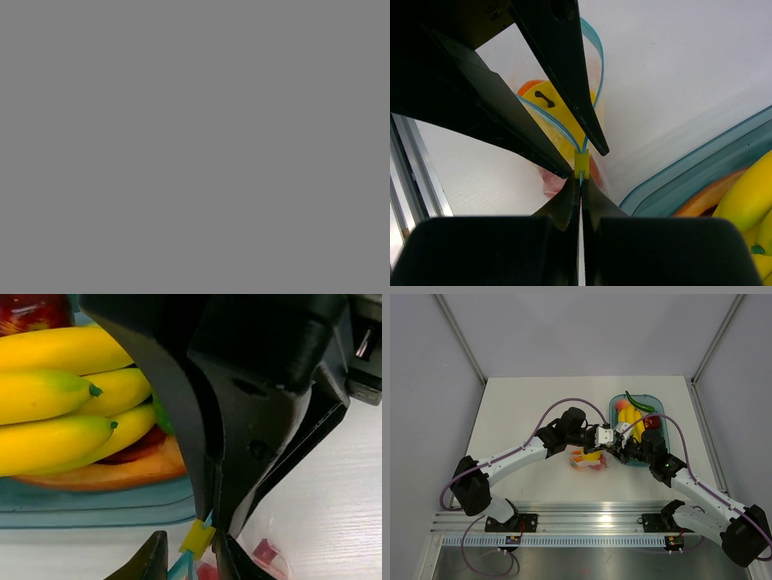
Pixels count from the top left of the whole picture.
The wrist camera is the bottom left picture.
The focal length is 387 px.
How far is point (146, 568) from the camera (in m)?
0.104
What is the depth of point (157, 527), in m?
0.357
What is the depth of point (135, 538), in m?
0.360
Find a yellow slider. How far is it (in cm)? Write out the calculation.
Position in the image: (197, 538)
Opposite edges: (192, 552), (205, 525)
Size in pixels = √((205 - 192)² + (552 - 525)²) = 30 px
Physical size ≈ 1.2 cm
Distance = focal length · physical size / size in pixels = 387 · 1.2 / 30 = 15.5 cm
